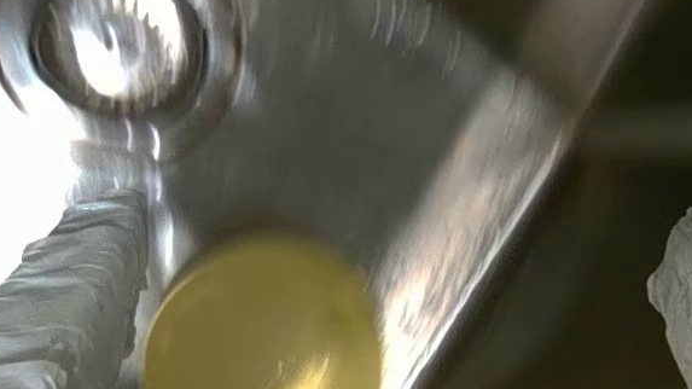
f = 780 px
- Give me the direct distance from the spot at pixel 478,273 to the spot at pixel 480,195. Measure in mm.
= 45
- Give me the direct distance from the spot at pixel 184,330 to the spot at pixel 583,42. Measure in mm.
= 262
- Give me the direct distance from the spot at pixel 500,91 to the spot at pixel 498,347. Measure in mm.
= 144
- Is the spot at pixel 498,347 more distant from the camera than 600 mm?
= no
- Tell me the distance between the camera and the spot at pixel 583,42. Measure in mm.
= 432
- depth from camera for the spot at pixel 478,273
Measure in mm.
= 442
